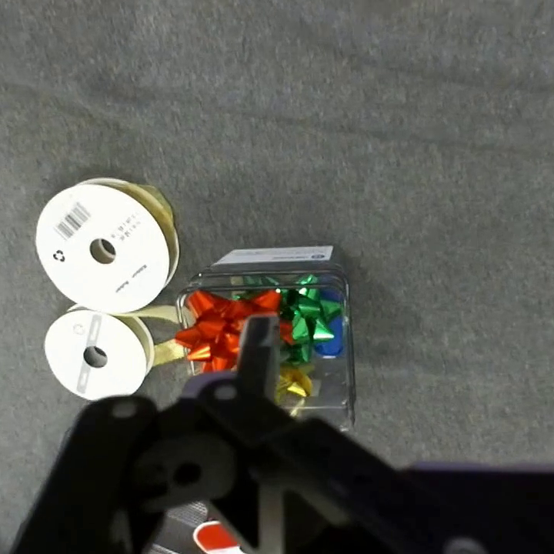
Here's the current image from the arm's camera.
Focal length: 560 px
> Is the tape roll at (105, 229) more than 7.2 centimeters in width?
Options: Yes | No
Yes
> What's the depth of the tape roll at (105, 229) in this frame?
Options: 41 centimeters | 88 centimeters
41 centimeters
